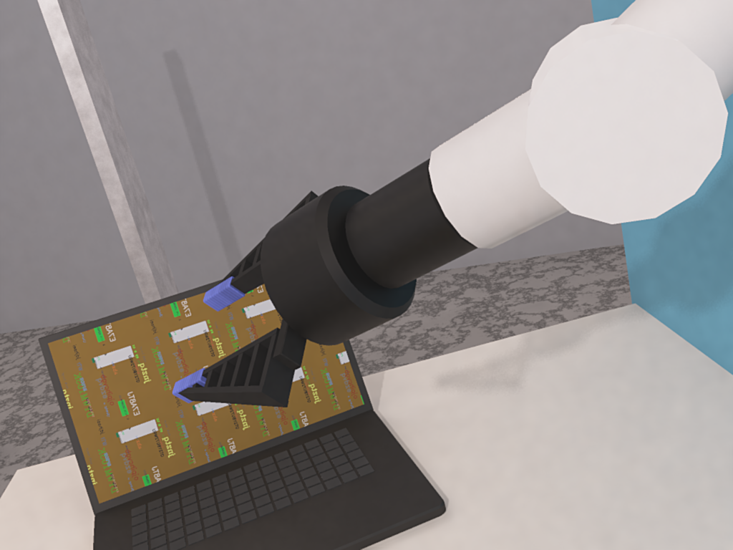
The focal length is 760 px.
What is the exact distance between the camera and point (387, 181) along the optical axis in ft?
11.494

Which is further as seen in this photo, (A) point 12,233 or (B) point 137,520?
(A) point 12,233

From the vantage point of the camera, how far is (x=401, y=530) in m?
0.735

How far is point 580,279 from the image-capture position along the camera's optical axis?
10.172 ft

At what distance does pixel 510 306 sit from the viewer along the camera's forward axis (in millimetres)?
3018

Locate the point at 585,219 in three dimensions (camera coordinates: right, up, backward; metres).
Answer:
(0.965, 0.245, -3.360)

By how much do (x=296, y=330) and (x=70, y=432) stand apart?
0.633 meters

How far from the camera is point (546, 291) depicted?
3073 millimetres

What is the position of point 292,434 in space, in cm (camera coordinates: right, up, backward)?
(-9.1, -19.5, -93.4)

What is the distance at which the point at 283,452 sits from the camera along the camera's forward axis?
906 millimetres

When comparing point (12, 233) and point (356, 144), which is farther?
point (12, 233)

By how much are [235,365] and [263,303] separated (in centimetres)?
56.3

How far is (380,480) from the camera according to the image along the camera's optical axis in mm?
807

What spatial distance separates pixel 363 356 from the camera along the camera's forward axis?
2902 mm

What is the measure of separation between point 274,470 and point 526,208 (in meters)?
0.654

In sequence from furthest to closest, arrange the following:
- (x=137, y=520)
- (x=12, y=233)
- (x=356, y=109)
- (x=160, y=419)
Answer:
(x=12, y=233) → (x=356, y=109) → (x=160, y=419) → (x=137, y=520)

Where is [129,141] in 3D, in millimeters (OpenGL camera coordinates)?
(-1161, 653, -3729)

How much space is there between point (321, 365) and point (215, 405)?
0.137m

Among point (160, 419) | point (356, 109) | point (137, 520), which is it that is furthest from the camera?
point (356, 109)

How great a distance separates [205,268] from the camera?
3.893 meters

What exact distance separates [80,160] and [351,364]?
3274mm

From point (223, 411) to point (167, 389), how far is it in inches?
2.81
